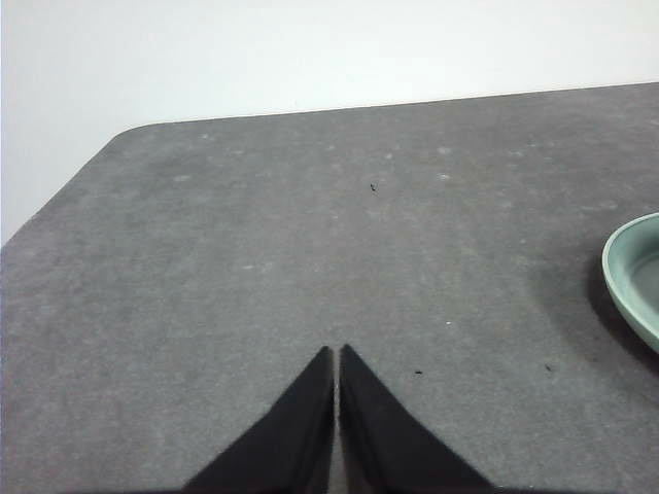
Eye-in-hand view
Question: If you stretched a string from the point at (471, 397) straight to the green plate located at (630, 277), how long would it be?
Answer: 146 mm

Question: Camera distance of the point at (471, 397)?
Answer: 251 mm

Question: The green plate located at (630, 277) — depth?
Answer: 307 mm

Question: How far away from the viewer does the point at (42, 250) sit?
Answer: 410 mm

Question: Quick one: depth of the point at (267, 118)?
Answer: 693 mm

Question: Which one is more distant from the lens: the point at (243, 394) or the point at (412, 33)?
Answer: the point at (412, 33)

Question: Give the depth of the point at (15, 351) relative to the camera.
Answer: 304 mm

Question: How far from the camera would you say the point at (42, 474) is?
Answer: 229 mm

